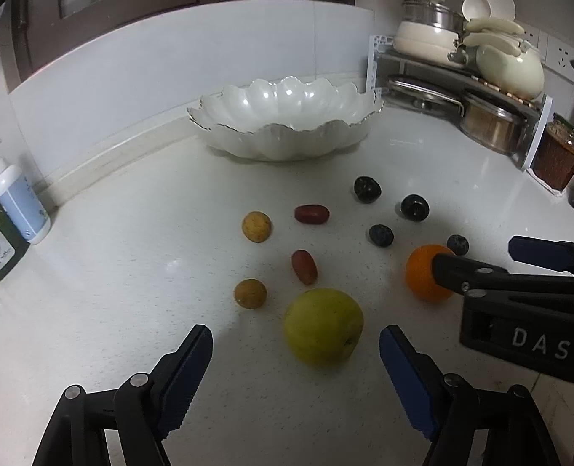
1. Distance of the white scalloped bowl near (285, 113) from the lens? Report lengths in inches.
17.4 inches
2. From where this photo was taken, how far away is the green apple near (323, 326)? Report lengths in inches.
5.1 inches
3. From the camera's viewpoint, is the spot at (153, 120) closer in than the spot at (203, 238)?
no
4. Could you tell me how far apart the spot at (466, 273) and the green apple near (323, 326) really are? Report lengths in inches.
3.1 inches
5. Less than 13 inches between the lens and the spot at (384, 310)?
yes
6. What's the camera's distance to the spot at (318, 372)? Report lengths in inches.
5.8 inches
